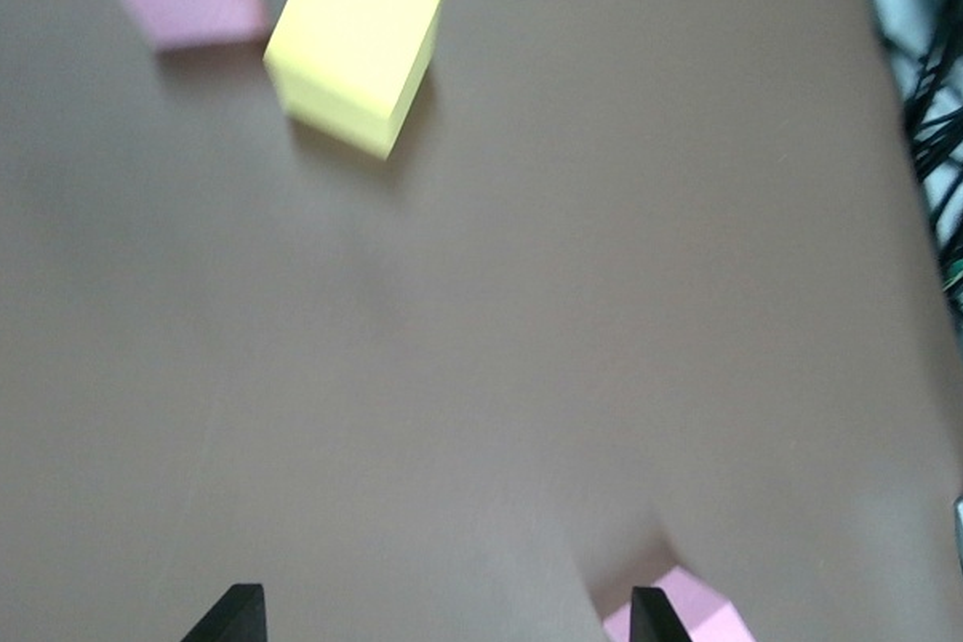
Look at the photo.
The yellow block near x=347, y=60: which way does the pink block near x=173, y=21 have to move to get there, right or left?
right

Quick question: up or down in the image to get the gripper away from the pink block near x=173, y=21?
down

